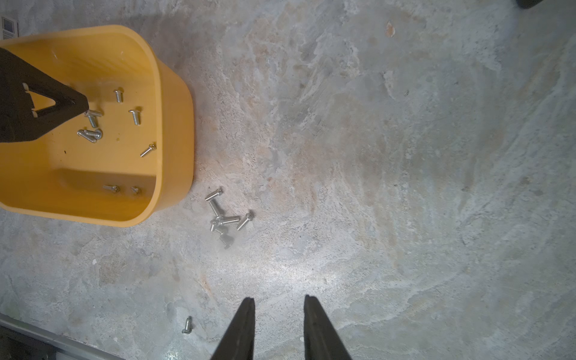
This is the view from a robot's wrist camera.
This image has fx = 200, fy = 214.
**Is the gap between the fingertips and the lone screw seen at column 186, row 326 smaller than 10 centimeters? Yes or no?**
no

